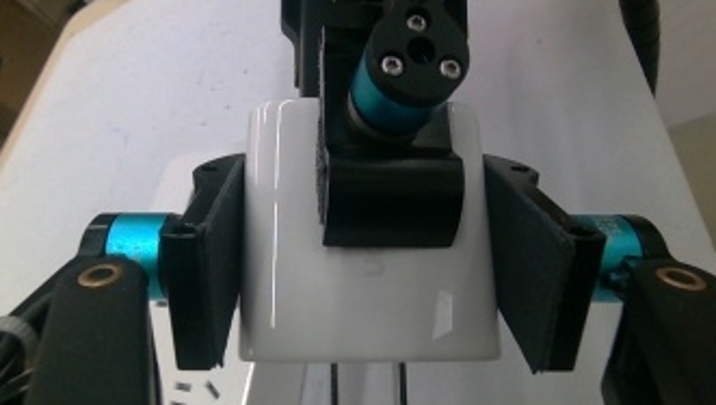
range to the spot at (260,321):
8.3 cm
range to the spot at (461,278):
8.6 cm
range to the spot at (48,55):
222.0 cm
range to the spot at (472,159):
9.2 cm
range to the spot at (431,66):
7.4 cm
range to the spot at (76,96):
41.5 cm
